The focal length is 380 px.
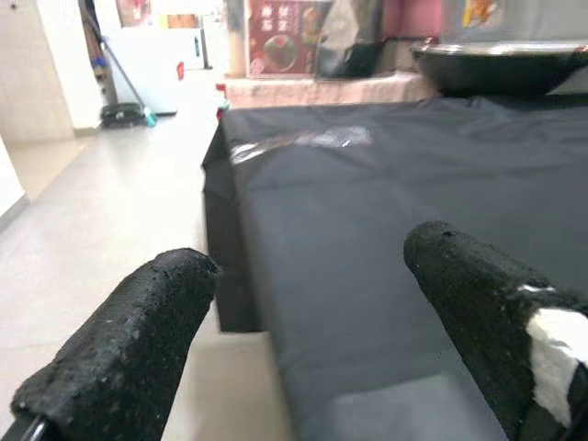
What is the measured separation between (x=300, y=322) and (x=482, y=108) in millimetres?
601

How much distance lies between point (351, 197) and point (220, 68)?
3.006ft

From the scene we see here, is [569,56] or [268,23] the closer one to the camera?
[569,56]

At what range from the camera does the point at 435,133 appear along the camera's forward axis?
1.671 feet

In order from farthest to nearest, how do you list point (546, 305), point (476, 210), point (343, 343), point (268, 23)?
point (268, 23) → point (476, 210) → point (343, 343) → point (546, 305)

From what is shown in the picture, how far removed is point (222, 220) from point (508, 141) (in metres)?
0.525

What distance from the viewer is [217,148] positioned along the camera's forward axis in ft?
2.258

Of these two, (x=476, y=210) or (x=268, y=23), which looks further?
(x=268, y=23)

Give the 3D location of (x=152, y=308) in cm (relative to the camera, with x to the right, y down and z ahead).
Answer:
(-2.8, 1.7, 7.2)

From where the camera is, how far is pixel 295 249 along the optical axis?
0.261 meters

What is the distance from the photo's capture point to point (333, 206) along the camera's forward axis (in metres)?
0.321

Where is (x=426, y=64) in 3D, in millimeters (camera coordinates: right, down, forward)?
(285, -343, 826)

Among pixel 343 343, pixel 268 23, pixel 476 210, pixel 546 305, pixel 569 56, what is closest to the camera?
pixel 546 305

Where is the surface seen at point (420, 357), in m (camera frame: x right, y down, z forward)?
(0.059, 0.066, 0.179)

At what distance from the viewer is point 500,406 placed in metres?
0.072

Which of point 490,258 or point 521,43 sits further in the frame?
point 521,43

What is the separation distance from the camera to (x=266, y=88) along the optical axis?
98.4cm

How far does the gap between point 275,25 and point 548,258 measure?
898 millimetres

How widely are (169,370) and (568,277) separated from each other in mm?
252

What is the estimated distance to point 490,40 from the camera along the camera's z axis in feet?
2.492

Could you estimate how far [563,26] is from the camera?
27.23 inches

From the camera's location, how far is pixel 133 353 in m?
0.063

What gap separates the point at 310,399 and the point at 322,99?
96.0cm
